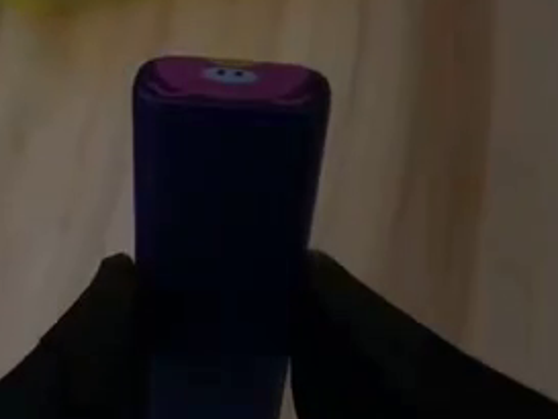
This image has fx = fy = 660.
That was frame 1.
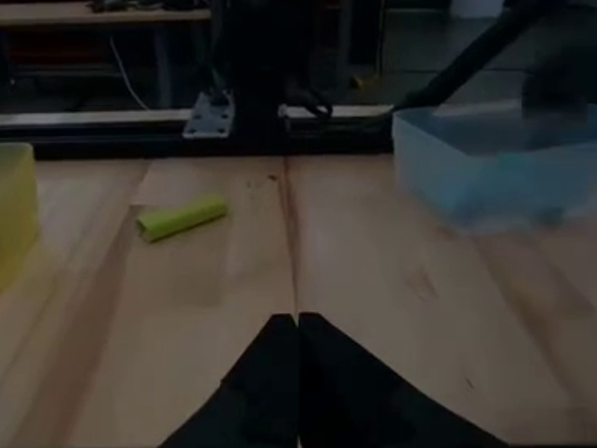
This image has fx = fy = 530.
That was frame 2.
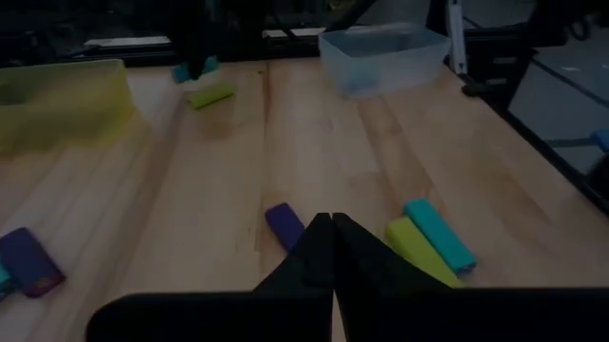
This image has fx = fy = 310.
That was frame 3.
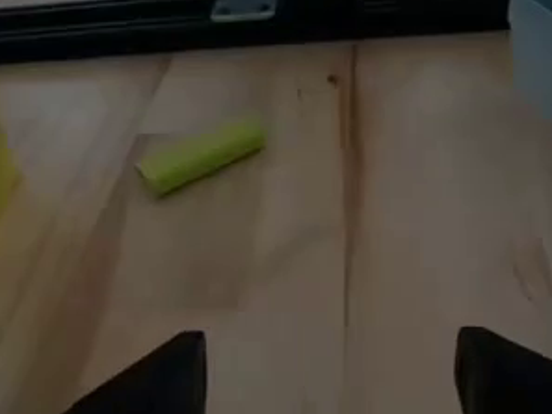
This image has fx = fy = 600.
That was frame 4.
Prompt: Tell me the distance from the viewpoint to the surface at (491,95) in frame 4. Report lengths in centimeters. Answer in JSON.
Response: {"result_cm": 38.3}

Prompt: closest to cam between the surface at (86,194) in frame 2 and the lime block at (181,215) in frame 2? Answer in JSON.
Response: {"result": "lime block at (181,215) in frame 2"}

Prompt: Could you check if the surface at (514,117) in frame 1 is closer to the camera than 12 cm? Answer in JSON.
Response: {"result": false}

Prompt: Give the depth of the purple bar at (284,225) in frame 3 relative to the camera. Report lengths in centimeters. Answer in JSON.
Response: {"result_cm": 28.0}

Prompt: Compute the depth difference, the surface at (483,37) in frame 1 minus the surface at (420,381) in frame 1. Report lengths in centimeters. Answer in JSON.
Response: {"result_cm": 19.4}

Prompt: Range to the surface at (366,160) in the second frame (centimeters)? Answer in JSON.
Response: {"result_cm": 56.1}

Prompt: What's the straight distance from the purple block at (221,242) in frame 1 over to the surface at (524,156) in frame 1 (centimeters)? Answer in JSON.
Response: {"result_cm": 17.7}

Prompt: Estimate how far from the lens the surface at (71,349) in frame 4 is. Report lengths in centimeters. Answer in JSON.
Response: {"result_cm": 26.8}

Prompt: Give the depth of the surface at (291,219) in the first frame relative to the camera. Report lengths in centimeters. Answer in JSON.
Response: {"result_cm": 9.2}

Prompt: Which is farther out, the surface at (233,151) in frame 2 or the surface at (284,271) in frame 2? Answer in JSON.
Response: {"result": "surface at (233,151) in frame 2"}

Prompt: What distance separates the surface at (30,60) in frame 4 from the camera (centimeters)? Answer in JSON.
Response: {"result_cm": 50.6}

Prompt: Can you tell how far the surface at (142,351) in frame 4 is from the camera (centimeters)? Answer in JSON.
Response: {"result_cm": 26.3}

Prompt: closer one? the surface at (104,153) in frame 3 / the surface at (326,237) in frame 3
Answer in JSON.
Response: {"result": "surface at (326,237) in frame 3"}

